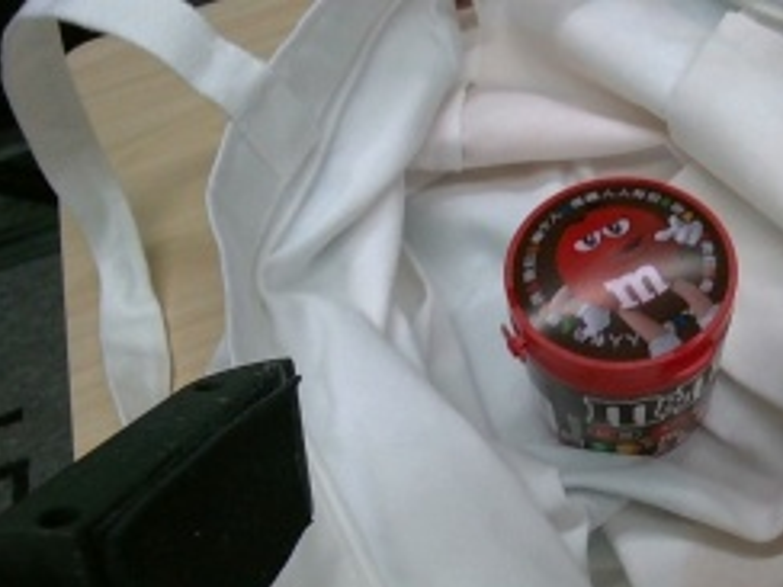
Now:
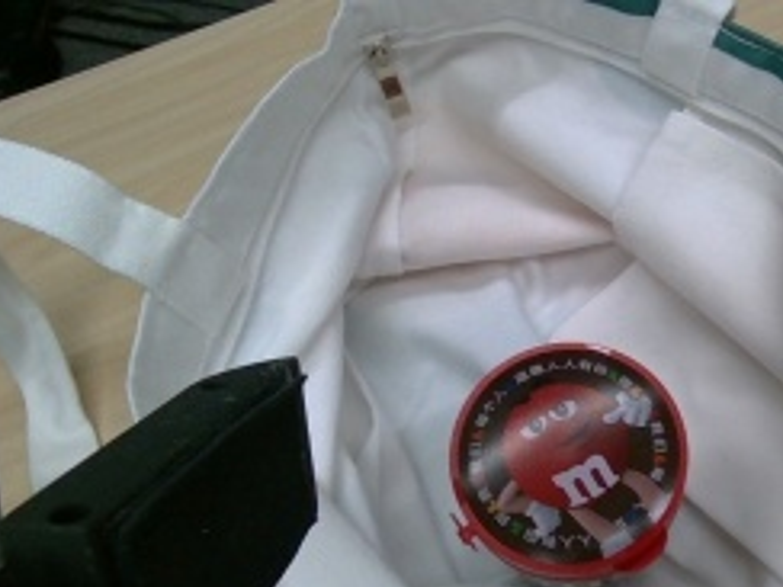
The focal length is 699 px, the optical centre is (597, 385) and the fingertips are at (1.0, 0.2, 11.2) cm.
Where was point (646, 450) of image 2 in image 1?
[696, 268]
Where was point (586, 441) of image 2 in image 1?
[637, 255]
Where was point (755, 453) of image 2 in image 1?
out of view
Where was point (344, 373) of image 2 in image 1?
[401, 249]
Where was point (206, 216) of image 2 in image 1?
[289, 67]
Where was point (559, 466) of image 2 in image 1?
[611, 274]
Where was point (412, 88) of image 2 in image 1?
[480, 5]
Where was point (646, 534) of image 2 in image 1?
[694, 338]
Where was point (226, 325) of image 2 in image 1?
[297, 175]
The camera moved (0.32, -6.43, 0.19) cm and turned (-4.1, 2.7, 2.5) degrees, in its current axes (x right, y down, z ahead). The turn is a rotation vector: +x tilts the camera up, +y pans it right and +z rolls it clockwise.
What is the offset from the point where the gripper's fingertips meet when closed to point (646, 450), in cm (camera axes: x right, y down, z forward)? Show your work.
Same point in image 1: (696, 268)
Lens distortion: small
Corrected for the turn = (696, 268) rotated by (4.1, -2.7, -2.5) degrees = (657, 213)
Shift in y = 213 - 450 = -237 px
Pixels from centre = 213 - 385 = -172 px
Depth = (focal length * move down - pixels from centre * move ahead) / shift = (699 * (-6.43) - (-172) * 0.19) / (-237) = (-4494.57 - (-32.68)) / (-237) = -4461.89 / (-237) = 18.8 cm
Right of the camera = (x - centre x) * depth / focal length = (646 - 597) * 18.8 / 699 = 1.3 cm
Down from the camera = (y - centre y) * depth / focal length = (450 - 385) * 18.8 / 699 = 1.7 cm
Offset = (right, down, depth) - fingertips = (1.3, 1.7, 18.8) - (1.0, 0.2, 11.2) = (0.3, 1.5, 7.6) cm
Between the fingers? no
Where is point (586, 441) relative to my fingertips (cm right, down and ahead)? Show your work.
Same point in image 1: (637, 255)
Lens distortion: small
Corrected for the turn = (637, 255) rotated by (4.1, -2.7, -2.5) degrees = (598, 202)
Shift in y = 202 - 441 = -239 px
Pixels from centre = 202 - 385 = -183 px
Depth = (focal length * move down - pixels from centre * move ahead) / shift = (699 * (-6.43) - (-183) * 0.19) / (-239) = (-4494.57 - (-34.77)) / (-239) = -4459.8 / (-239) = 18.7 cm
Right of the camera = (x - centre x) * depth / focal length = (586 - 597) * 18.7 / 699 = -0.3 cm
Down from the camera = (y - centre y) * depth / focal length = (441 - 385) * 18.7 / 699 = 1.5 cm
Offset = (right, down, depth) - fingertips = (-0.3, 1.5, 18.7) - (1.0, 0.2, 11.2) = (-1.3, 1.3, 7.5) cm
Between the fingers? no
